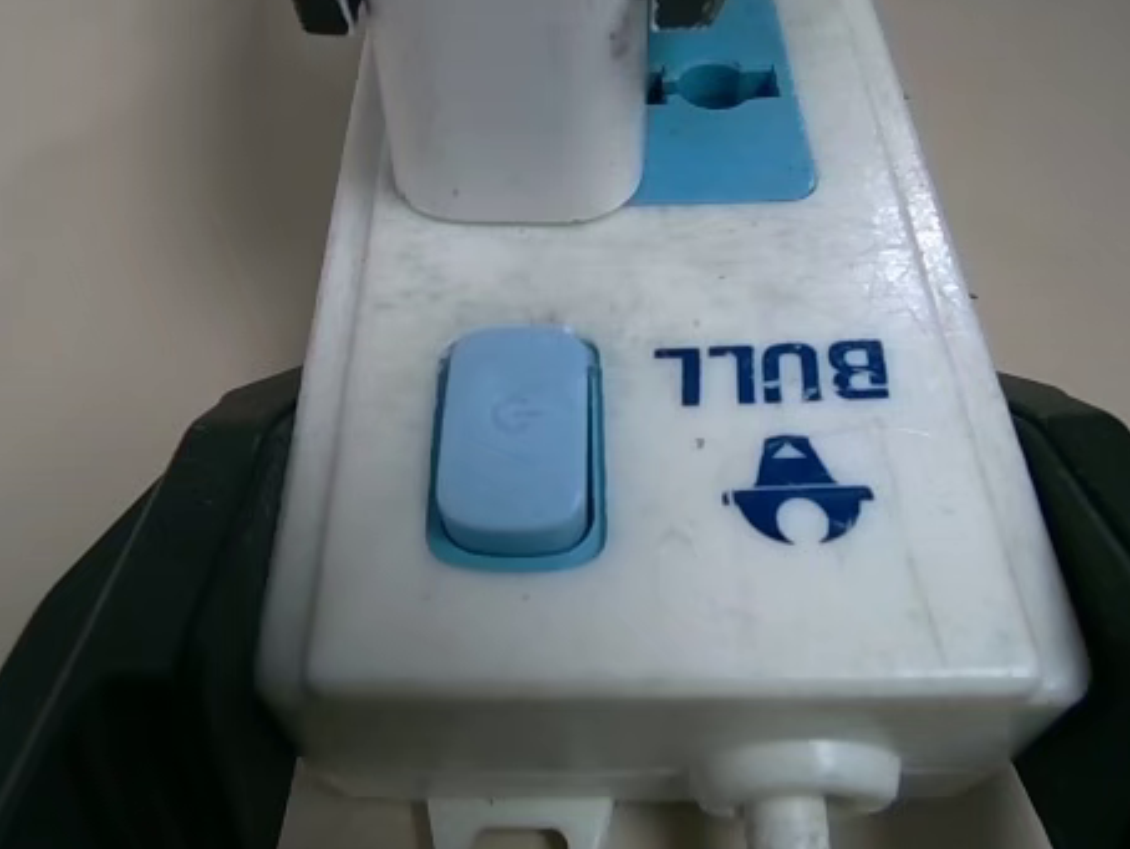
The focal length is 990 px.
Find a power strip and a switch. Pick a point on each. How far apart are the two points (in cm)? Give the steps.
Power strip: at (660, 466), depth ≈ 7.4 cm
Switch: at (516, 451), depth ≈ 7.2 cm
Gap across the image ≈ 1.1 cm
Depth gap = 7.4 - 7.2 = 0.2 cm
Distance = √(gap across the image² + depth gap²) = √(1.1² + 0.2²) = 1.1 cm
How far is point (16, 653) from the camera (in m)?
0.062
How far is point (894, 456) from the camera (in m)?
0.074
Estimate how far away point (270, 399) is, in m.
0.088
